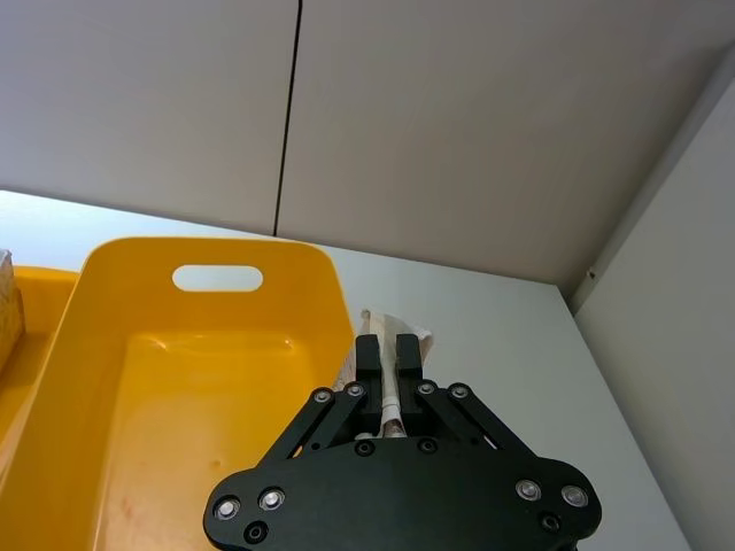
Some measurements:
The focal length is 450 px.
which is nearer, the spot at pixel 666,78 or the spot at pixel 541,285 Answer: The spot at pixel 666,78.
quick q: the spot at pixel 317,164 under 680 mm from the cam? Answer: yes
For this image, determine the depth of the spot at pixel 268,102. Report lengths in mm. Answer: About 451 mm from the camera.
